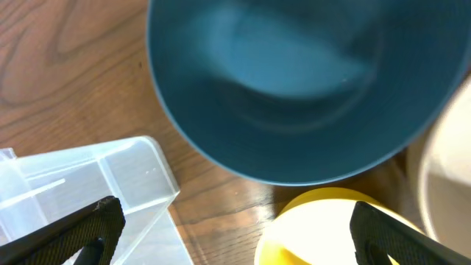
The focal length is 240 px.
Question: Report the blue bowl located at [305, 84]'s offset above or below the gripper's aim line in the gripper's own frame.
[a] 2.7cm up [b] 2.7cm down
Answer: a

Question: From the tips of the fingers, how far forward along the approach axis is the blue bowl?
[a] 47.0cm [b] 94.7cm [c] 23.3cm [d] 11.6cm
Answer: d

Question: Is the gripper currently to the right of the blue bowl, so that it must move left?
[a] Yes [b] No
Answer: b

